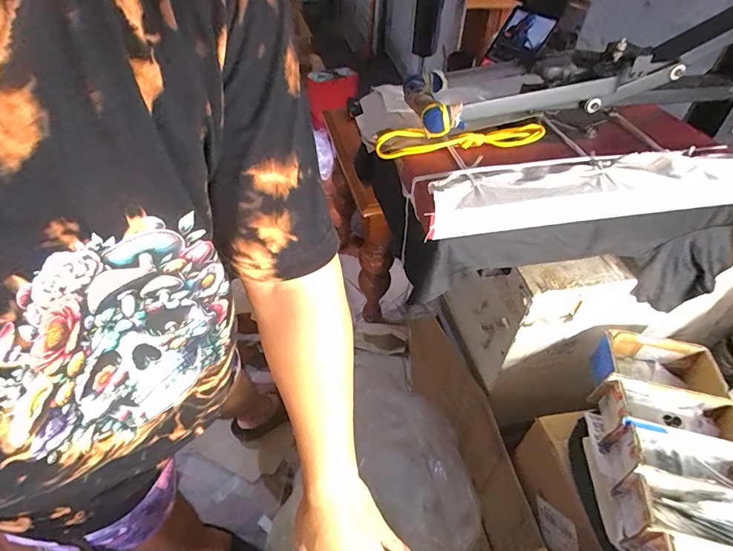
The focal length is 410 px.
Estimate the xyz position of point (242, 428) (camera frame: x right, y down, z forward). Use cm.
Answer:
(-35.8, 44.2, 118.0)

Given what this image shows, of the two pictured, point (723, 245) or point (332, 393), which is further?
point (723, 245)

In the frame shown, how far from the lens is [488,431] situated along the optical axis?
79.7cm

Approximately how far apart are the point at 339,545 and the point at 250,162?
1.242 feet

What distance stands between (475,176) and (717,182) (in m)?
0.335

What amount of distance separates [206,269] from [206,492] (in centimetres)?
107.2

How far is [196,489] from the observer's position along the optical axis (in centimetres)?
110.9

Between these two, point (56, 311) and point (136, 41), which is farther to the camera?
point (56, 311)

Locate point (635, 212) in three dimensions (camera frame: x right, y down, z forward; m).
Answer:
(0.382, -0.089, 0.598)

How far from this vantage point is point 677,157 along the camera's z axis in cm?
57.8

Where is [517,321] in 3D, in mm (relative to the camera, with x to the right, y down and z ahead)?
(241, 73, 666)

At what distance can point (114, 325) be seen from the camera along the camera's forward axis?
25.8cm

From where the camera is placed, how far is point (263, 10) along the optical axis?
8.98 inches

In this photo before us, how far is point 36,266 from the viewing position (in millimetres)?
196

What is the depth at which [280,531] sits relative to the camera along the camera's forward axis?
3.076 ft

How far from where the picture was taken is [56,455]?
245mm

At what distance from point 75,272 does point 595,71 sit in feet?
2.431

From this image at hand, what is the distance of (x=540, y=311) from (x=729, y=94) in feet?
1.617

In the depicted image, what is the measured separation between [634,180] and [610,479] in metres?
0.406

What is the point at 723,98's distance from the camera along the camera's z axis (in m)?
0.717

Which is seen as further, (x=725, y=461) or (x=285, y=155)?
(x=725, y=461)

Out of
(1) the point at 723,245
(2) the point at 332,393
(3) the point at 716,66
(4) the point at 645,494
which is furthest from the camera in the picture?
(3) the point at 716,66

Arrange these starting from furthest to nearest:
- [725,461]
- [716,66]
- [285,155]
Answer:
[716,66]
[725,461]
[285,155]
